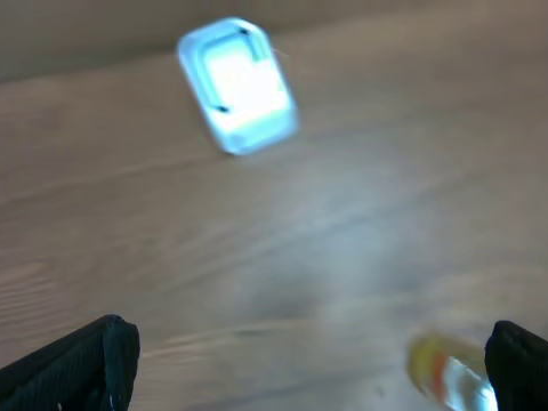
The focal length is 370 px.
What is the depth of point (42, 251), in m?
0.44
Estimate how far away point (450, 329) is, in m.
0.42
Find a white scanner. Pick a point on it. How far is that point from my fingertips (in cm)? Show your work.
Where the fingertips would meet: pixel (304, 337), depth ≈ 9.5 cm
White scanner: pixel (236, 85), depth ≈ 40.9 cm
Forward = object depth − fingertip depth = 40.9 − 9.5 = 31.4 cm
Right of the fingertips ≈ -7.8 cm
Down from the fingertips ≈ -16.8 cm
Straight-line distance = √(forward² + right² + down²) = √(31.4² + (-7.8)² + (-16.8)²) = 36.5 cm
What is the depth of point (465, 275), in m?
0.43
